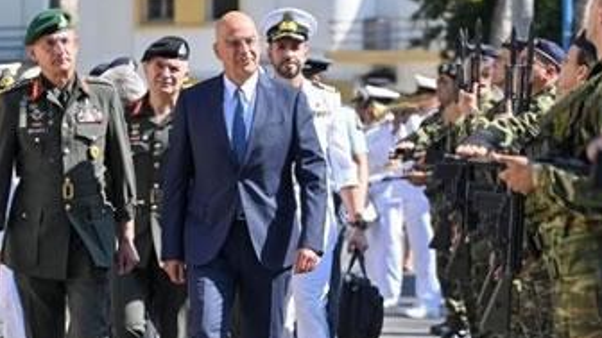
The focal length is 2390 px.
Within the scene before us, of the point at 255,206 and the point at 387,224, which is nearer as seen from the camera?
the point at 255,206

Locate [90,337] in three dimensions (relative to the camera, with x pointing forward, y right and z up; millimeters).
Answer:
(10748, -949, -759)

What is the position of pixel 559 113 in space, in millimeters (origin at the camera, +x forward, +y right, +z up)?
(8058, 869, 186)

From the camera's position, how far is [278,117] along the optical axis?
35.8ft

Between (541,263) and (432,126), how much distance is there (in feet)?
20.4

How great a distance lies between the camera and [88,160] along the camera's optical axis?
11.0 m

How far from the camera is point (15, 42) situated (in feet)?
235

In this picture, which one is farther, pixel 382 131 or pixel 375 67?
pixel 375 67

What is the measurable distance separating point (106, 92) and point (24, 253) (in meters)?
0.88

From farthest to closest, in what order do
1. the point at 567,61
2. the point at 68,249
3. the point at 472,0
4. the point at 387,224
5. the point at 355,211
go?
1. the point at 472,0
2. the point at 387,224
3. the point at 355,211
4. the point at 68,249
5. the point at 567,61

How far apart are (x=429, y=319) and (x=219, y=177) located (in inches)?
462

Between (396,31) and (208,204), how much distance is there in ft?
189

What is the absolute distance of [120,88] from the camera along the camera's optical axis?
1345 cm

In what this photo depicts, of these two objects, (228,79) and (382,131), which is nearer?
(228,79)

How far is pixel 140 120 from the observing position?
12905 millimetres

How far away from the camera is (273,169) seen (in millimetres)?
10824

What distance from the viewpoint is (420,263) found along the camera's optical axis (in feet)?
73.9

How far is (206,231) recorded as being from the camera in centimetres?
1070

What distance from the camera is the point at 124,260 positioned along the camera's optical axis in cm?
1133

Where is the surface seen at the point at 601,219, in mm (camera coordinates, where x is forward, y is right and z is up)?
(8042, 1007, -169)

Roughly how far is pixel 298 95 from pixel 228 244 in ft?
2.60

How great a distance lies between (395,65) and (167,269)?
58.0 metres

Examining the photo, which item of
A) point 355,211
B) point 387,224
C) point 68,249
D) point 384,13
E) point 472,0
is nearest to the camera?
point 68,249
